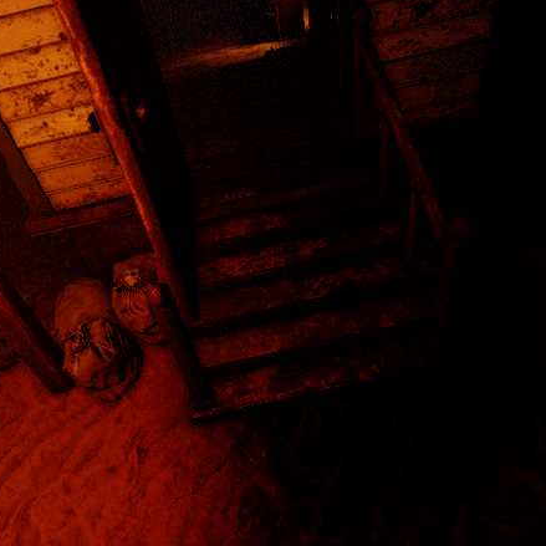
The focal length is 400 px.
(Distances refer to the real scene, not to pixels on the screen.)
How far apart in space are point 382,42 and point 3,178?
6.59 m

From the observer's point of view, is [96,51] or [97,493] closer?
[96,51]

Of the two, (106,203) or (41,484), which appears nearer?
(41,484)

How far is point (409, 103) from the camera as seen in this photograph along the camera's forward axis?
331 cm

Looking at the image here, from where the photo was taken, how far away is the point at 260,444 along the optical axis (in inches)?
103

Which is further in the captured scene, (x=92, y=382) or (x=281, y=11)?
(x=281, y=11)

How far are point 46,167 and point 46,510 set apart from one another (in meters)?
2.45

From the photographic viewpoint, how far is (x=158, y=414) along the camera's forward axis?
2.85 meters

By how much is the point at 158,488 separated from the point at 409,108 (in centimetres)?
337

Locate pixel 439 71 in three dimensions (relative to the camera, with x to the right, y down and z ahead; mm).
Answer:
(1309, -1612, 3190)

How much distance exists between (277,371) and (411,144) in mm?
1725

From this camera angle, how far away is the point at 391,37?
9.73ft

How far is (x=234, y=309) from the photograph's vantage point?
2.86m

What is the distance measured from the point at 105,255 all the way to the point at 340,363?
8.16 ft

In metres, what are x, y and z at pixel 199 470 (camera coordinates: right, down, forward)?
(-0.47, 1.22, 2.54)

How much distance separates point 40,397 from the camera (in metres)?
3.08

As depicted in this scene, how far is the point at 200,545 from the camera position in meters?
2.23

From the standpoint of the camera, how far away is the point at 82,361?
2699mm

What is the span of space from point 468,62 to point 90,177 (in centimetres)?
320

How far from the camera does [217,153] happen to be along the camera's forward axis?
3796 mm

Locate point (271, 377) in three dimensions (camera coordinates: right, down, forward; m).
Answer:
(-0.02, 0.71, 2.82)

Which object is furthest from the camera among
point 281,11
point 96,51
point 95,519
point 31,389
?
point 281,11

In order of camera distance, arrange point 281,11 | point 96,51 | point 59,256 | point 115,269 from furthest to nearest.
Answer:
1. point 281,11
2. point 59,256
3. point 115,269
4. point 96,51
